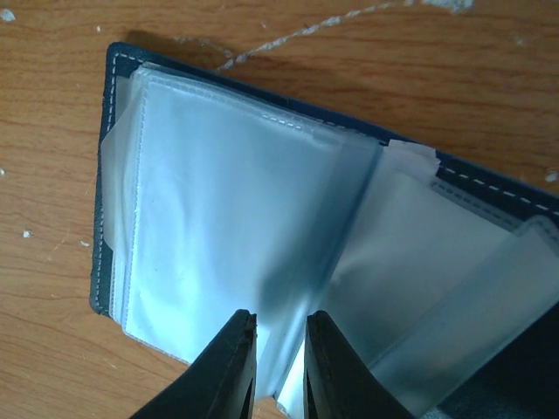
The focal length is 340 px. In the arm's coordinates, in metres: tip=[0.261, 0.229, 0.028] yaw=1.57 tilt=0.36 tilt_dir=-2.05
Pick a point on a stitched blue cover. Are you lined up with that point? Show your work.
Stitched blue cover: pixel (517, 386)
Spot straight below the gripper: (291, 311)
Error right in the picture ~ 0.060 m
Error up in the picture ~ -0.012 m
Picture right, in the arm's axes = (cos(yaw), sin(yaw)) = (cos(1.57), sin(1.57)) = (0.001, 1.000)
Picture up, in the arm's axes = (-sin(yaw), cos(yaw)) = (-1.000, 0.001)
Move = error right * picture right + error up * picture up = 0.060 * (0.001, 1.000) + (-0.012) * (-1.000, 0.001) = (0.012, 0.060) m
Goal = tip + move = (0.261, 0.229) + (0.012, 0.060) = (0.273, 0.289) m
Length of the move = sqrt(0.012**2 + 0.060**2) = 0.061 m
Lined up (within 0.02 m)? 0.061 >= 0.02, so no
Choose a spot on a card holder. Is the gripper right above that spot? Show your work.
Card holder: pixel (338, 179)
Spot straight below the gripper: (291, 311)
Error right in the picture ~ 0.013 m
Error up in the picture ~ 0.041 m
Picture right, in the arm's axes = (cos(yaw), sin(yaw)) = (cos(1.57), sin(1.57)) = (0.001, 1.000)
Picture up, in the arm's axes = (-sin(yaw), cos(yaw)) = (-1.000, 0.001)
Move = error right * picture right + error up * picture up = 0.013 * (0.001, 1.000) + 0.041 * (-1.000, 0.001) = (-0.041, 0.013) m
Goal = tip + move = (0.261, 0.229) + (-0.041, 0.013) = (0.220, 0.242) m
Length of the move = sqrt((-0.041)**2 + 0.013**2) = 0.043 m
Lined up (within 0.02 m)? 0.043 >= 0.02, so no
